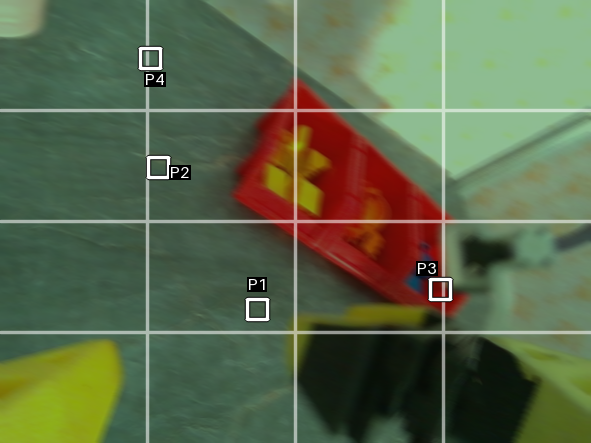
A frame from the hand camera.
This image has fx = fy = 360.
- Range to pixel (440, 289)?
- 21.5in, roughly.
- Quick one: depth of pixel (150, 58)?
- About 16.5in.
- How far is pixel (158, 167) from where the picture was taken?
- 14.4in or so.
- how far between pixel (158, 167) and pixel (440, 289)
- About 17.0in apart.
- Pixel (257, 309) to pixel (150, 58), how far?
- Somewhere around 12.3in.
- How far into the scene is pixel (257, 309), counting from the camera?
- 14.7in.
